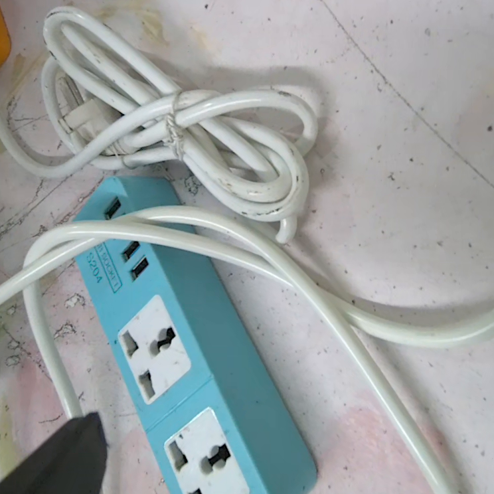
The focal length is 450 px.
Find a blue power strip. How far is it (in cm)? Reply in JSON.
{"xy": [234, 459], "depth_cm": 17.3}
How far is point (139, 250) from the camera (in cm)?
20.4
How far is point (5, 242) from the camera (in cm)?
30.6
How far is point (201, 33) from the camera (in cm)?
23.6
